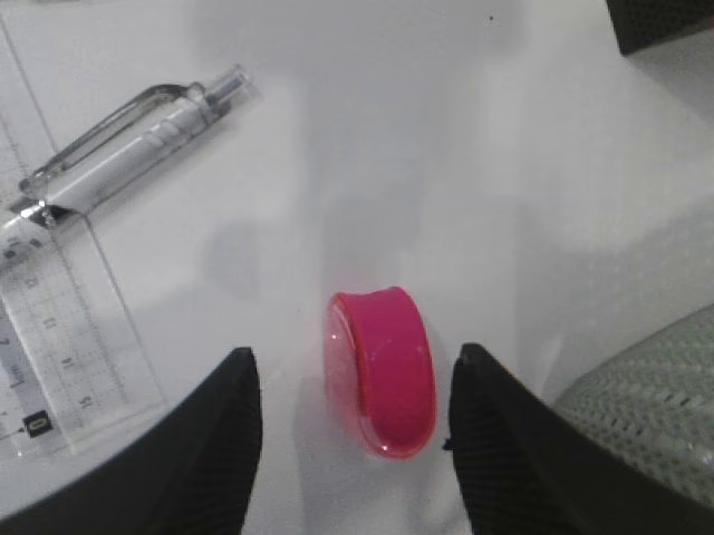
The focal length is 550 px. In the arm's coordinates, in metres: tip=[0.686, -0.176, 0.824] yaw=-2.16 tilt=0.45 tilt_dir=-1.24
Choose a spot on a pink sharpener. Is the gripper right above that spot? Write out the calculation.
Pink sharpener: at (377, 357)
Going straight down, the gripper lands at: (349, 356)
Offset right in the picture ≈ 0.006 m
Offset up in the picture ≈ -0.001 m
Picture right, in the arm's axes = (cos(yaw), sin(yaw)) = (cos(-2.16), sin(-2.16)) = (-0.556, -0.831)
Picture up, in the arm's axes = (-sin(yaw), cos(yaw)) = (0.831, -0.556)
Move = offset right * picture right + offset up * picture up = 0.006 * (-0.556, -0.831) + (-0.001) * (0.831, -0.556) = (-0.004, -0.004) m
New position = tip + move = (0.686, -0.176) + (-0.004, -0.004) = (0.682, -0.180) m
Distance to move = sqrt((-0.004)^2 + (-0.004)^2) = 0.006 m
Lined up (within 0.02 m)? 0.006 < 0.02, so yes
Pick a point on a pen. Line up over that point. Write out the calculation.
Pen: at (170, 114)
Going straight down, the gripper lands at: (349, 356)
Offset right in the picture ≈ -0.037 m
Offset up in the picture ≈ 0.057 m
Picture right, in the arm's axes = (cos(yaw), sin(yaw)) = (cos(-2.16), sin(-2.16)) = (-0.556, -0.831)
Picture up, in the arm's axes = (-sin(yaw), cos(yaw)) = (0.831, -0.556)
Move = offset right * picture right + offset up * picture up = -0.037 * (-0.556, -0.831) + 0.057 * (0.831, -0.556) = (0.068, -0.001) m
New position = tip + move = (0.686, -0.176) + (0.068, -0.001) = (0.754, -0.177) m
Distance to move = sqrt(0.068^2 + (-0.001)^2) = 0.068 m
Lined up already (within 0.02 m)? 0.068 >= 0.02, so no
